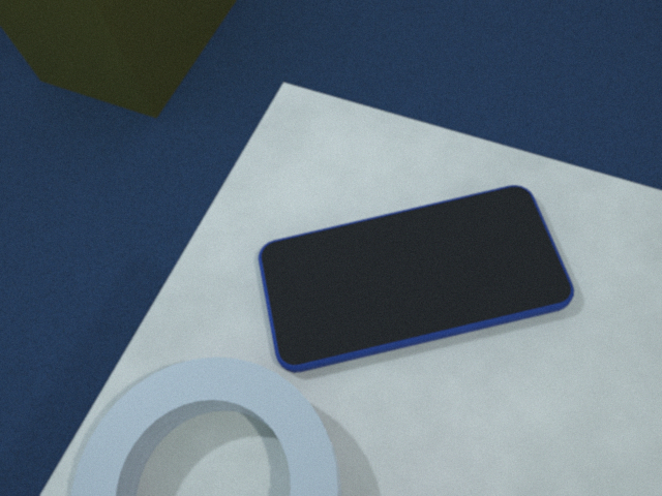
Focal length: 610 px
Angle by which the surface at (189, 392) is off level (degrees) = 0 deg
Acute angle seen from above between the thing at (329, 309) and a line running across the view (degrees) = 12 deg
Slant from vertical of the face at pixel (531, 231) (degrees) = 90 deg
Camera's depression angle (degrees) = 63 deg
